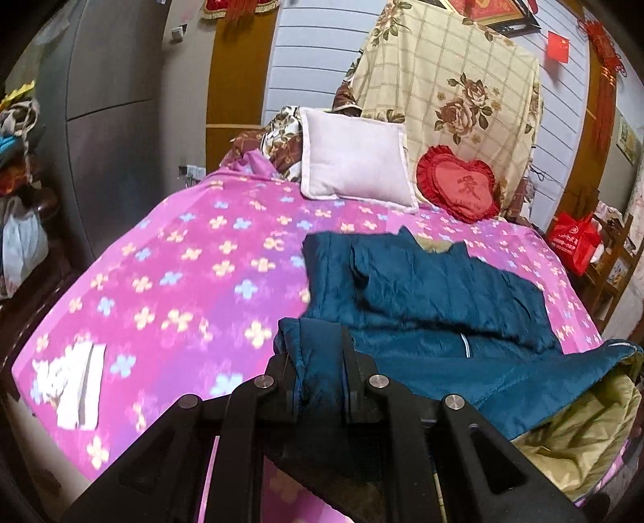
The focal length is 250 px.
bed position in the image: 193,281
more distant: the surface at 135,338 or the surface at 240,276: The surface at 240,276
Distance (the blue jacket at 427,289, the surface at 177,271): 42.0 cm
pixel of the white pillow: 354,161
